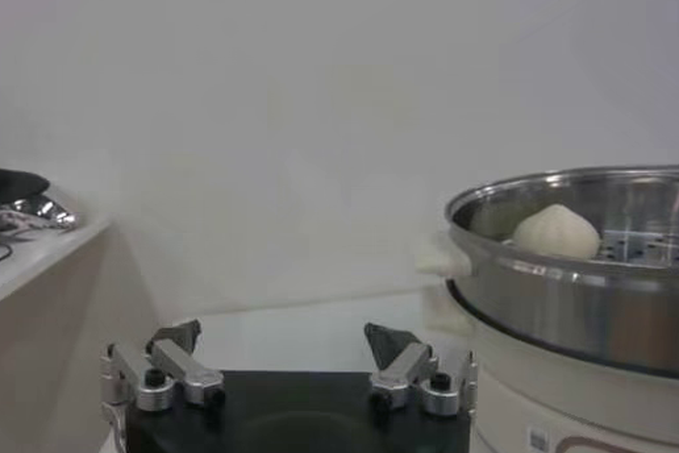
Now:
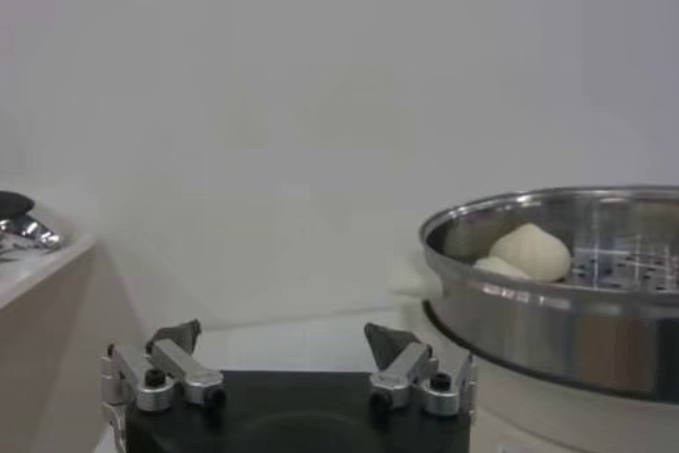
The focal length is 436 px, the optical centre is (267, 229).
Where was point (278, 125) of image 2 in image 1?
[294, 104]
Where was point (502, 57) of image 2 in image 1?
[526, 33]
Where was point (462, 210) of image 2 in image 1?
[488, 189]
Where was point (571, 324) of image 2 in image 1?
[606, 302]
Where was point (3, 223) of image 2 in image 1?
[18, 203]
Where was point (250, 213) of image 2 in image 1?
[266, 194]
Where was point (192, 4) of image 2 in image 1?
out of view
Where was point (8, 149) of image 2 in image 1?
[22, 129]
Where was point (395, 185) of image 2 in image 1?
[413, 165]
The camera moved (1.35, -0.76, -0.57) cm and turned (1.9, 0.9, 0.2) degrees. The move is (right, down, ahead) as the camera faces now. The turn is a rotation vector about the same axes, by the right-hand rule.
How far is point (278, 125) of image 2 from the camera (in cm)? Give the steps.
Match in image 1: (294, 104)
Lens distortion: small
With the camera's turn undone = (294, 104) rotated by (-1.9, -0.9, -0.2) degrees = (287, 120)
Shift in x = 287 - 278 = 9 px, too small to triangulate
Depth ≈ 67.8 cm
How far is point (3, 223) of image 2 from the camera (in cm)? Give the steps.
Match in image 1: (18, 203)
Lens distortion: small
With the camera's turn undone = (18, 203) rotated by (-1.9, -0.9, -0.2) degrees = (9, 218)
Shift in x = 9 - 3 = 6 px, too small to triangulate
Depth ≈ 64.1 cm
